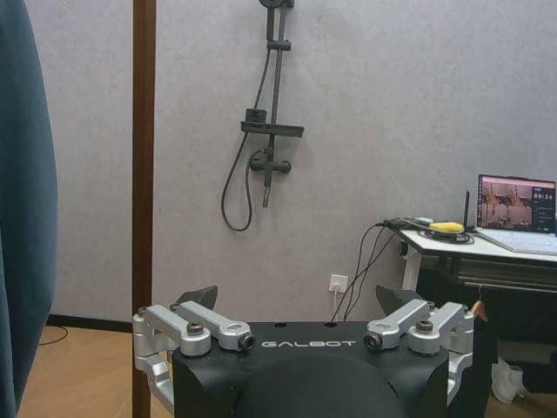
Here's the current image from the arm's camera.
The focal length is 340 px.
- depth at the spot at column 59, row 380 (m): 1.42
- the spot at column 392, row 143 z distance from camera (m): 1.62
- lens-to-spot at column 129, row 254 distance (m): 1.74
